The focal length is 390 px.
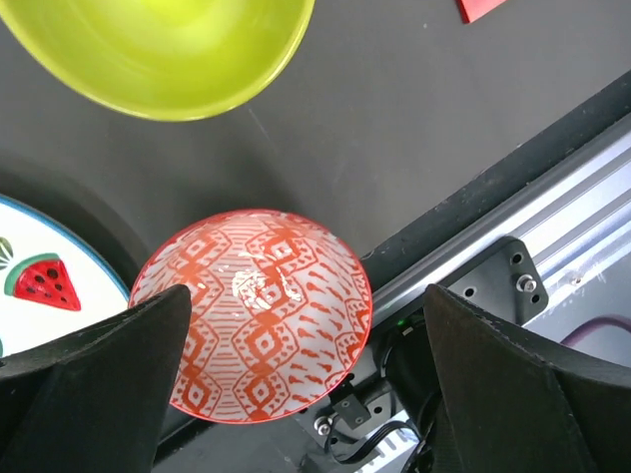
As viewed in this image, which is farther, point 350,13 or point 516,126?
point 516,126

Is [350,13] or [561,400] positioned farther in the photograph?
[350,13]

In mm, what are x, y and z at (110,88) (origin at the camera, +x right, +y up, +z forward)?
(-77, 56, 146)

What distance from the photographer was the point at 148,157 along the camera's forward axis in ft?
0.68

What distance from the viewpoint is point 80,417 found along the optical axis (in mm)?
78

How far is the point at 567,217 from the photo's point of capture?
10.80 inches

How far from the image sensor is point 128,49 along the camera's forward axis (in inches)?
6.59

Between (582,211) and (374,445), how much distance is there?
0.749ft

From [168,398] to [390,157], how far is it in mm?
175

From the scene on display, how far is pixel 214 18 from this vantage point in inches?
7.24

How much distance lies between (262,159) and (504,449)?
0.18 meters

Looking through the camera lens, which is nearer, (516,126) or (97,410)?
(97,410)

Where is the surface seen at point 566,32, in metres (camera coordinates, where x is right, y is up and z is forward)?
(0.150, 0.122, 0.232)

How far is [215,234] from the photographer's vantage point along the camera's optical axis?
0.554 feet

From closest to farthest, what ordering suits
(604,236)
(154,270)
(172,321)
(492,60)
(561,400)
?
(561,400) → (172,321) → (154,270) → (492,60) → (604,236)

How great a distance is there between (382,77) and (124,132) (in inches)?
5.57

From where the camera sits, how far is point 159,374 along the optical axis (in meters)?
0.12

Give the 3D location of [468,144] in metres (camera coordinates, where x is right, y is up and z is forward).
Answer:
(0.095, 0.057, 0.242)

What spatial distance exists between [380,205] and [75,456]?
0.20 meters

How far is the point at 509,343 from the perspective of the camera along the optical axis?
3.51 inches

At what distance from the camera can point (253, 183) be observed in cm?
22.2

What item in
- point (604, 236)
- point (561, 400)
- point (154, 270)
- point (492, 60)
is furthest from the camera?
point (604, 236)

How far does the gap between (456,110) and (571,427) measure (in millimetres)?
205
